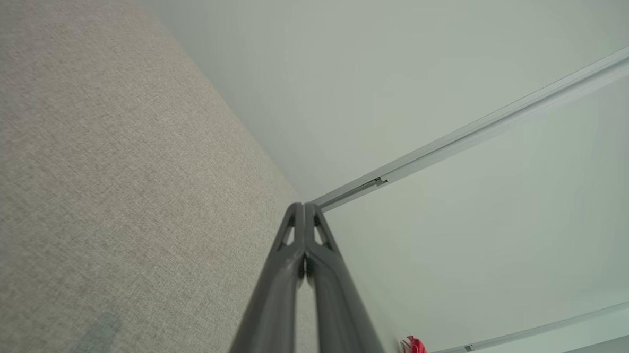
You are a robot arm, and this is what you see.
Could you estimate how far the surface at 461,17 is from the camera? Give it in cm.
60.2 centimeters
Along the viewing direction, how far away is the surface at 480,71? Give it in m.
0.654 meters
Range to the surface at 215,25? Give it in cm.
62.3 centimeters
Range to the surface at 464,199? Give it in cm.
83.4 centimeters
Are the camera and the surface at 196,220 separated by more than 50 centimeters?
no
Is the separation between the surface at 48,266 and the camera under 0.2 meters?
yes
